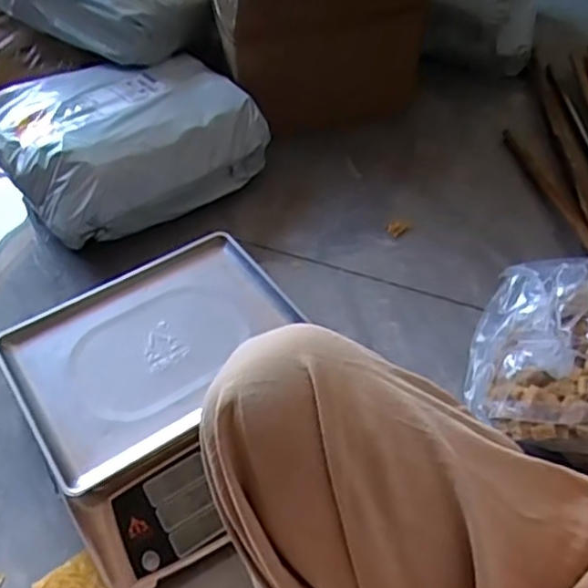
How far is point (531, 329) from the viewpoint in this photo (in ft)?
2.585

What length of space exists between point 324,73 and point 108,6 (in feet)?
1.449

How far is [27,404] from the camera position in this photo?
73.8 centimetres

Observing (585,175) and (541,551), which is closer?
(541,551)

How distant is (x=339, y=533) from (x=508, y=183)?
32.37 inches

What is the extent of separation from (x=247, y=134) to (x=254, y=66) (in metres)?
0.293

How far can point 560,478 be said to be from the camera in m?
0.417

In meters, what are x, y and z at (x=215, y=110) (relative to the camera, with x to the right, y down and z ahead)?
(-0.124, -0.291, 1.041)

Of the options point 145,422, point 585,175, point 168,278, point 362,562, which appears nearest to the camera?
point 362,562

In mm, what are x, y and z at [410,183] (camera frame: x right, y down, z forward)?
(190, -181, 1093)

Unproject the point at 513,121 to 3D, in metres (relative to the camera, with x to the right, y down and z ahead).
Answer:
(0.383, -0.301, 1.170)

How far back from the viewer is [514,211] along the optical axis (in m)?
1.037

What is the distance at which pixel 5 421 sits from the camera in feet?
2.708

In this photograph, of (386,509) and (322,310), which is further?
(322,310)

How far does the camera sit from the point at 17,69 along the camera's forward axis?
49.09 inches

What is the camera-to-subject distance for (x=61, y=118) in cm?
97.3

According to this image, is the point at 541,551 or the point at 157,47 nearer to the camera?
the point at 541,551

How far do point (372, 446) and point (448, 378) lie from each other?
1.642ft

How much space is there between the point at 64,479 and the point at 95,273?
0.415 meters

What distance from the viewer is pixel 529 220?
1026 millimetres

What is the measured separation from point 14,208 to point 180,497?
0.626 m

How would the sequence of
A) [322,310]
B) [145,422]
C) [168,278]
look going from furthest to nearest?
[322,310] → [168,278] → [145,422]

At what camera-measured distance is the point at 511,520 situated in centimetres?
38.3
